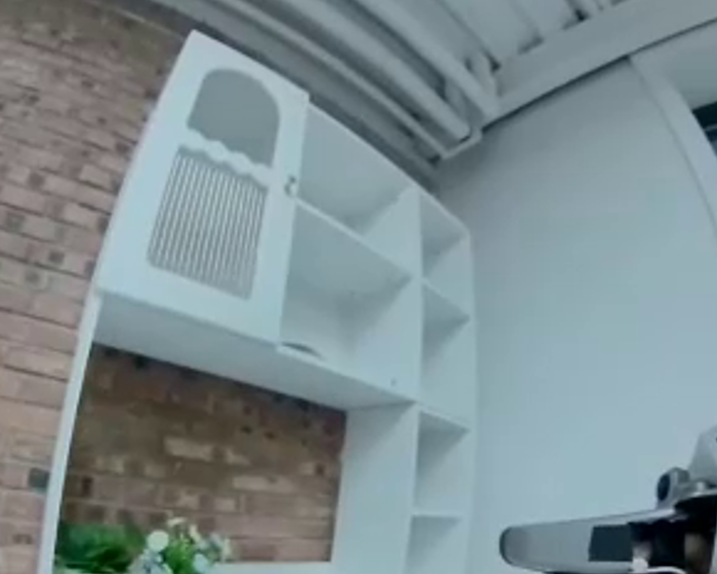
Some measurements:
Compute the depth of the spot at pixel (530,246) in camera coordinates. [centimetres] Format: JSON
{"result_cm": 150.5}
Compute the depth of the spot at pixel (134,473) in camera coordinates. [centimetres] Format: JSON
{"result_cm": 61.0}
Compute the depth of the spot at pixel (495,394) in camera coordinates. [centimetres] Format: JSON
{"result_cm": 131.5}
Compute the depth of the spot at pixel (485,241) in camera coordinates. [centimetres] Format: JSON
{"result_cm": 166.2}
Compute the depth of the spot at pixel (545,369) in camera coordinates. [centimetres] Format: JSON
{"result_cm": 124.7}
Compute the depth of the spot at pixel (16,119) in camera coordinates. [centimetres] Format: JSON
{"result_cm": 69.1}
